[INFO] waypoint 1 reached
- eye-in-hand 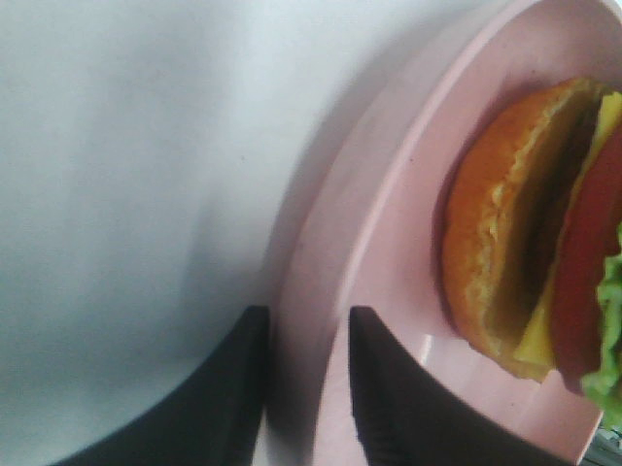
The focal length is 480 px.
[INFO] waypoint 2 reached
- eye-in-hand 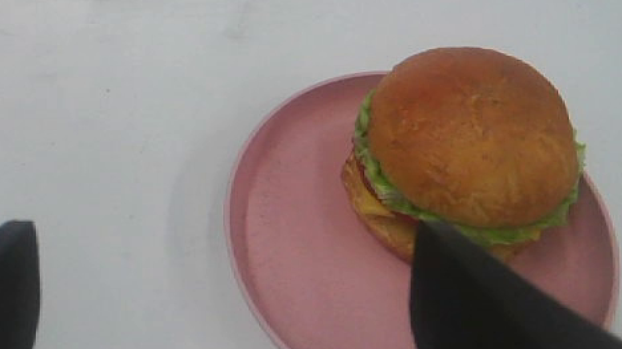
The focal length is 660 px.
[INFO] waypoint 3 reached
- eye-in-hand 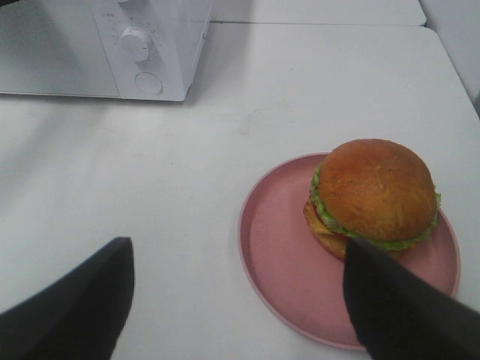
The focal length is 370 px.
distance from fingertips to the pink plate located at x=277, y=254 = 27 centimeters.
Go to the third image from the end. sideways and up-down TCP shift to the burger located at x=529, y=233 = 7 centimeters right, 2 centimeters up.
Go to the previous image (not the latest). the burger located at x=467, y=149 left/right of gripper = Right.
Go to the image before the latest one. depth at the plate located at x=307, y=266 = 37 centimeters.
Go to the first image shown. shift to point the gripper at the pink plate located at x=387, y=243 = 2 centimeters right, 1 centimeter up.
